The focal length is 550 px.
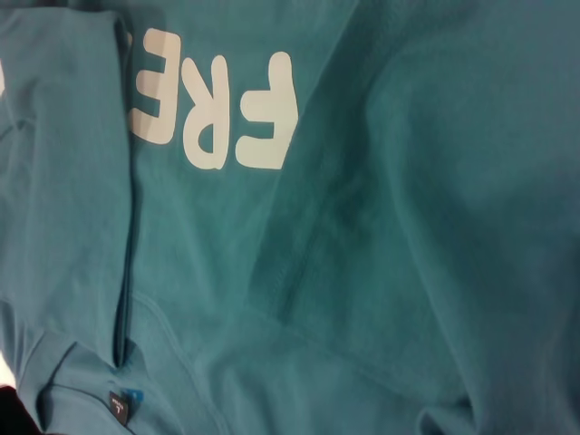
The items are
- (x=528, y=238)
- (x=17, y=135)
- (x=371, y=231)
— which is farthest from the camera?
(x=17, y=135)

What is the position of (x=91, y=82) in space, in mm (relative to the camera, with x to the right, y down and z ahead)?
(-101, -68, 275)

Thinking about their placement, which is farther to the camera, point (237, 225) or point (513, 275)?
point (237, 225)

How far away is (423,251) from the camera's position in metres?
0.178

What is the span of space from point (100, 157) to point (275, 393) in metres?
0.151

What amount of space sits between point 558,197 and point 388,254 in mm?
57

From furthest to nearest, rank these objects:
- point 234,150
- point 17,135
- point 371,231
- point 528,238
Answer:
point 17,135, point 234,150, point 371,231, point 528,238

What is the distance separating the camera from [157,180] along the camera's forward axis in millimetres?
272

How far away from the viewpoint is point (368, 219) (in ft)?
0.637

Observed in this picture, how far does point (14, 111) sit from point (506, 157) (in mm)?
264

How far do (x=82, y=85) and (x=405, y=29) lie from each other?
0.171m

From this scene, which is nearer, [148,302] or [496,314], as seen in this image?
[496,314]

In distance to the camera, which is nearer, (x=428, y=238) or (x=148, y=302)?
(x=428, y=238)

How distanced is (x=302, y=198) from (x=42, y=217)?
0.188 m

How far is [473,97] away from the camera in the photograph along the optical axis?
17.3cm

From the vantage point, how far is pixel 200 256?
256 mm

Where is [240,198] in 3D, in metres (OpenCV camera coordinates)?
(-0.024, -0.009, 0.240)

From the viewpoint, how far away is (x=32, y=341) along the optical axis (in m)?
0.353

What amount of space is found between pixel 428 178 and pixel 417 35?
0.048 metres

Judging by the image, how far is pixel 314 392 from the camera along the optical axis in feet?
0.713

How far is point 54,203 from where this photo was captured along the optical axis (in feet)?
1.018

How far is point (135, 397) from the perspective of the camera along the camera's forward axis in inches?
11.52

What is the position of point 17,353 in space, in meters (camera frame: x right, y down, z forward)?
(-0.182, 0.088, 0.364)
